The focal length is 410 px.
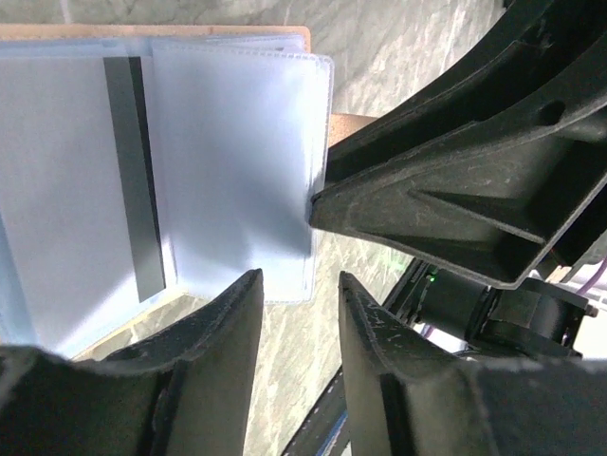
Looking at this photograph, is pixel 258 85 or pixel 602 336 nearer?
pixel 258 85

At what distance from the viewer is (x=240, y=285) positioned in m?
0.13

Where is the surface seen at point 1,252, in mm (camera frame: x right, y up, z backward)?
(-82, -7, -113)

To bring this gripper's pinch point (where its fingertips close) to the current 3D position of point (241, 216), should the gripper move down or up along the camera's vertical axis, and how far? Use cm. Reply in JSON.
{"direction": "up", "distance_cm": 2.3}

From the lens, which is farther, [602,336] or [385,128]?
[602,336]

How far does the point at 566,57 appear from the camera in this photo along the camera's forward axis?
13.8cm

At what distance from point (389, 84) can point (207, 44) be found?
0.533 ft

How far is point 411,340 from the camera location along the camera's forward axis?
0.09 m

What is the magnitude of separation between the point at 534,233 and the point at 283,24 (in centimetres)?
13.2

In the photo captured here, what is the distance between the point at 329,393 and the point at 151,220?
0.830 feet

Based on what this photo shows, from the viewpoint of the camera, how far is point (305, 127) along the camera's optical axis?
0.14m

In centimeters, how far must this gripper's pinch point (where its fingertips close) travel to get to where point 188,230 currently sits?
4.6

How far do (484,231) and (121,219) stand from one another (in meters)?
0.13

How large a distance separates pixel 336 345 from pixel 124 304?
0.21 meters

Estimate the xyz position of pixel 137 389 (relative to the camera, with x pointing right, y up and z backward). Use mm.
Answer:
(-24, -23, -59)

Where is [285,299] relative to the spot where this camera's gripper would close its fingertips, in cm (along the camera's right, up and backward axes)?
(-0.6, -1.0, -1.6)

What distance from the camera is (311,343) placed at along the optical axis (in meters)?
0.29

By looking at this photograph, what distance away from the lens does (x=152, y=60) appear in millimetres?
132

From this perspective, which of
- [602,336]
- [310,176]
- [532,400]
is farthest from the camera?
[602,336]

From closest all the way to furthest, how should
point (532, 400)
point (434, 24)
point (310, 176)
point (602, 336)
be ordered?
1. point (532, 400)
2. point (310, 176)
3. point (434, 24)
4. point (602, 336)

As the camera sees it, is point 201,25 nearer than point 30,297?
No

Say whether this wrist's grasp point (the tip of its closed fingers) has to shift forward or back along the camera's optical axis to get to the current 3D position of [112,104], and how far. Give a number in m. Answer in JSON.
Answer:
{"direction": "back", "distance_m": 0.025}

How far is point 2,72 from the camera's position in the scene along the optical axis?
101mm

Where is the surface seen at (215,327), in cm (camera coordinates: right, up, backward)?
(-2.1, -2.4, -9.9)

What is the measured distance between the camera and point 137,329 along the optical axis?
0.547 feet

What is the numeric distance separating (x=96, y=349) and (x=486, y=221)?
14.7cm

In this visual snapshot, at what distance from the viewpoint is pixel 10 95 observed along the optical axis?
4.09 inches
